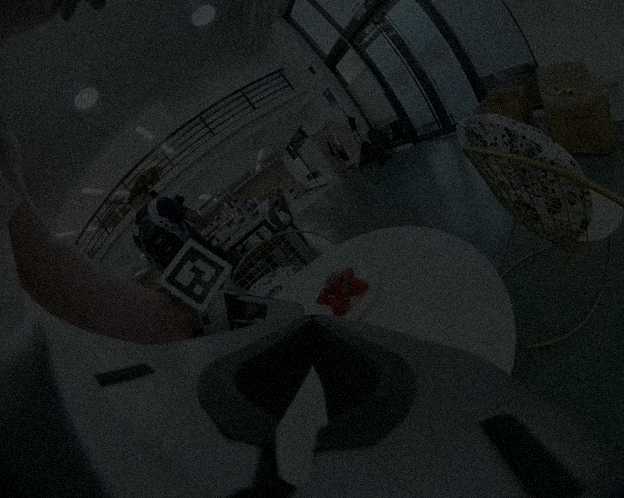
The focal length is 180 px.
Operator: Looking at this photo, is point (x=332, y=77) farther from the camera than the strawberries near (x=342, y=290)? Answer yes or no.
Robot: yes
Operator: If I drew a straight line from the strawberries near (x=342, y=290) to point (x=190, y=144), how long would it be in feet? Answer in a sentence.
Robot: It comes to 17.2 ft.
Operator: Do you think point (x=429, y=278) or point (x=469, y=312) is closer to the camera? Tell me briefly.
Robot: Closer: point (x=469, y=312)
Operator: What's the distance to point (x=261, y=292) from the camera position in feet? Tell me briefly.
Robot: Maybe 2.5 ft.
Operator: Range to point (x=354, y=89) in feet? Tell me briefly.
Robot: 9.9 ft or so.
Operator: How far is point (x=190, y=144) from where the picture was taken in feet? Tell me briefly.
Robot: About 11.7 ft.
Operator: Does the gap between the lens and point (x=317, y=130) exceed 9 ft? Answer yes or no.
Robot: yes
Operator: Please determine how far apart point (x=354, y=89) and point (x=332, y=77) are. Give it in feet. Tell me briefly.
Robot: approx 2.0 ft
